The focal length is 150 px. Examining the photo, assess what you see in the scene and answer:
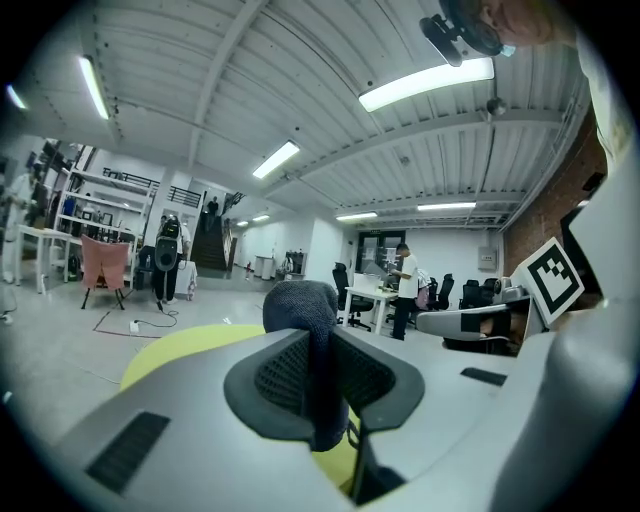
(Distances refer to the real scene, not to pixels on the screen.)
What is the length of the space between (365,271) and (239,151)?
3.174 meters

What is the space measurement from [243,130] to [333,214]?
3.474m

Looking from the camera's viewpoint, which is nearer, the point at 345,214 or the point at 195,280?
the point at 195,280

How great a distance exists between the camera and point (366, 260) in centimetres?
496.8

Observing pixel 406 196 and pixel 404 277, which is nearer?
pixel 404 277

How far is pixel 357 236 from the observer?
18.400 feet

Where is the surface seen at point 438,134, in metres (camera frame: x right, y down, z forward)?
(1.706, -1.684, 1.467)

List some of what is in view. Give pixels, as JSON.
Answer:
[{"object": "cloth", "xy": [301, 304]}]

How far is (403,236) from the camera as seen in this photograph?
14.863ft

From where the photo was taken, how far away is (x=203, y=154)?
2.390 metres

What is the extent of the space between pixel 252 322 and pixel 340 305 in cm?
144.8

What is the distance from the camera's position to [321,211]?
14.818ft

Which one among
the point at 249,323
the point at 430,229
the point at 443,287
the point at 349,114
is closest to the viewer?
the point at 349,114

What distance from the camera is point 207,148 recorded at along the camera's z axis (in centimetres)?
223.2

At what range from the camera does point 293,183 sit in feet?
10.490

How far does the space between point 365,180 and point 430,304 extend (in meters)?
3.409

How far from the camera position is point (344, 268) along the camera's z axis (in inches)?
113.37

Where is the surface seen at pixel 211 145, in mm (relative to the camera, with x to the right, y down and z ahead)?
(-2000, -2043, 2159)
